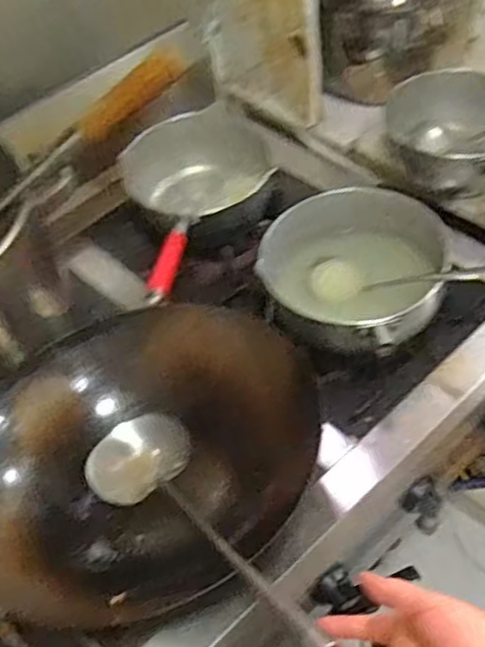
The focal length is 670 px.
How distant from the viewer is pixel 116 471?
26.76 inches

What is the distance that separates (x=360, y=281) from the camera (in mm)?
847

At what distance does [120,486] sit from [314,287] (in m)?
0.34

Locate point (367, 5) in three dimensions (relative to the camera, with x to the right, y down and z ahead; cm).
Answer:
(18.2, -43.1, 104.7)

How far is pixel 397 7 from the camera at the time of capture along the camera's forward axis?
104.1cm

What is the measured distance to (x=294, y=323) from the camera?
2.525ft

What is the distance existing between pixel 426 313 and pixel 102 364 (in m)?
0.36

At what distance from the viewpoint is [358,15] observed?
1.05 meters

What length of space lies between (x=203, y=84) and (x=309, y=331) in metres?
0.55

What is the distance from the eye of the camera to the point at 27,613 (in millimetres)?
599

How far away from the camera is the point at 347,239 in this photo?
2.751 feet

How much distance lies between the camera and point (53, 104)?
873 mm

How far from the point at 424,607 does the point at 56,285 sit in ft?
1.92

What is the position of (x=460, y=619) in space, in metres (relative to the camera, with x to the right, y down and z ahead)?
(0.127, 0.173, 0.359)

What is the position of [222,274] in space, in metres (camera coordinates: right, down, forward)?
(-0.023, -0.057, 0.928)

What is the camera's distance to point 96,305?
89.1 centimetres
